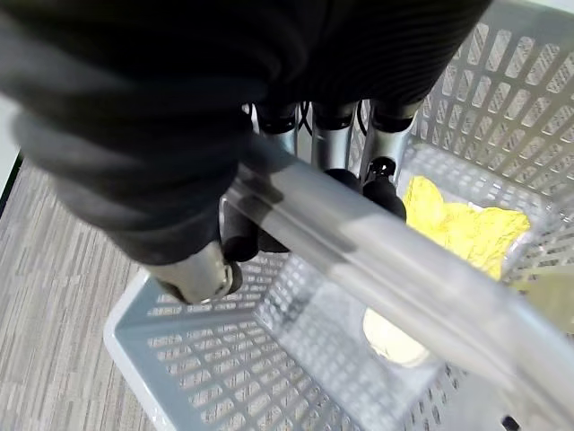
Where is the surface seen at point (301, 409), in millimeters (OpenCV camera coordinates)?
(19, 172, 256)

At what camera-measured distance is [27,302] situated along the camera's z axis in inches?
40.11

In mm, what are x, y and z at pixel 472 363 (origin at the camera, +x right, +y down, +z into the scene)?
(46, 33, 65)

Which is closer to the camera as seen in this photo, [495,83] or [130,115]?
[130,115]

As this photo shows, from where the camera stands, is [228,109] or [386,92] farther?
[386,92]

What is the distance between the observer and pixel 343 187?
77 mm

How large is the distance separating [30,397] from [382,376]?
108.4 cm

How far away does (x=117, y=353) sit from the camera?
8.04 inches

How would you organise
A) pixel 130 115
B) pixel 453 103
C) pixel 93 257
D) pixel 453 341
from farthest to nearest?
pixel 93 257, pixel 453 103, pixel 453 341, pixel 130 115

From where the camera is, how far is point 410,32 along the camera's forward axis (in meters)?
0.059

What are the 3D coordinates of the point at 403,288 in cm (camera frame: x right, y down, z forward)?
(2.9, 1.5, 6.6)

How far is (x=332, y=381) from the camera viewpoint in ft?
0.964

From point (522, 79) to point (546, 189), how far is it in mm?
128

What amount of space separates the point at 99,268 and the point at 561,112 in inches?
41.94

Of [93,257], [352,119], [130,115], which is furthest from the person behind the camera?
[93,257]

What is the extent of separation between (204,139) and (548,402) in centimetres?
9.5

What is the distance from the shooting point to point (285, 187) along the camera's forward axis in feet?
0.260

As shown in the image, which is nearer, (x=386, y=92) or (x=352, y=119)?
(x=386, y=92)

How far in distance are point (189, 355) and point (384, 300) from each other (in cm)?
20.7

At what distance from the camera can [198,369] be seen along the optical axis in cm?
22.4

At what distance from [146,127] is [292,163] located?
0.043m

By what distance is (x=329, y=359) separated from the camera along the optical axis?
11.94 inches

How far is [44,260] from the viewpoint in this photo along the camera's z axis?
3.504ft
